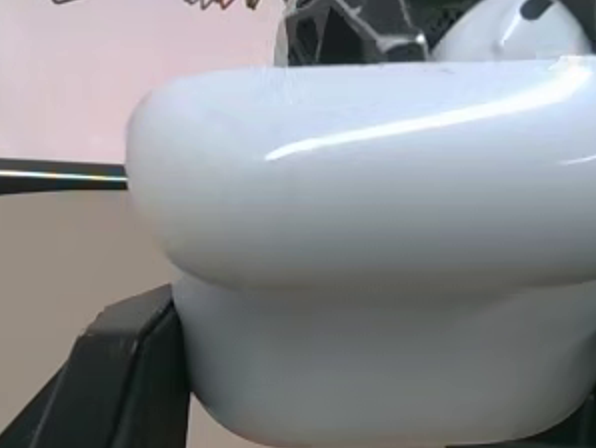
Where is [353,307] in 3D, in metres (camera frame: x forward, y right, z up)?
(0.085, 0.006, -0.009)

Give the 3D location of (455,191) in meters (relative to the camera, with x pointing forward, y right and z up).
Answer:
(0.071, 0.014, 0.003)

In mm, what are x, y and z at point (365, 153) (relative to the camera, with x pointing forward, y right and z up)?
(71, 6, 6)

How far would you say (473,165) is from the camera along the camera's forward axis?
0.071 meters

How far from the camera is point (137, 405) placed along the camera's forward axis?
0.075 meters

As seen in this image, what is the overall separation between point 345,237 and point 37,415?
33mm

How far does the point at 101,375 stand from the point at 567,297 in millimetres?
48

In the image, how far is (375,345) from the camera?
8.7 centimetres

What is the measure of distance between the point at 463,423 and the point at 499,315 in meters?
0.016

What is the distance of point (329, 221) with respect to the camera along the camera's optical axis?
2.84 inches

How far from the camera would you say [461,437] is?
0.307 feet

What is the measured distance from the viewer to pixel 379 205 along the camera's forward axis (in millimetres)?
71

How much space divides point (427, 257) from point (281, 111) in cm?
1.9

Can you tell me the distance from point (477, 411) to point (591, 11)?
0.049 metres

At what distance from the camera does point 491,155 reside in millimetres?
71

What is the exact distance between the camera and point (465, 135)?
0.234 ft

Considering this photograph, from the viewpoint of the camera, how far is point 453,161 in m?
0.071
